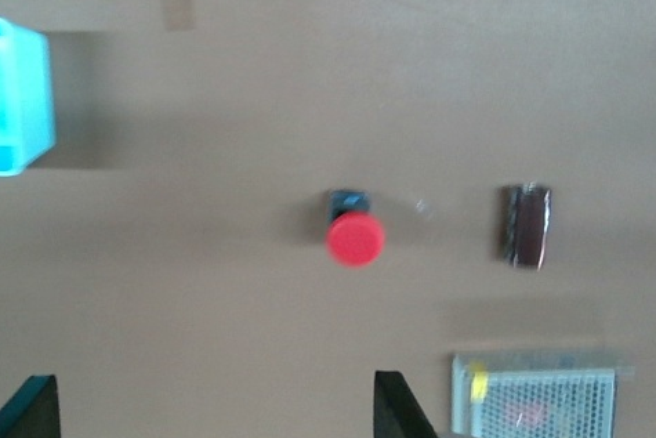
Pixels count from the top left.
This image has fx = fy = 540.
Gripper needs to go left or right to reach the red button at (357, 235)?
Easy: right.
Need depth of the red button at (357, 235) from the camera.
It's about 36.3 centimetres away.
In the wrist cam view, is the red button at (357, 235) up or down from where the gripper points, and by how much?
You need 0.9 centimetres up.
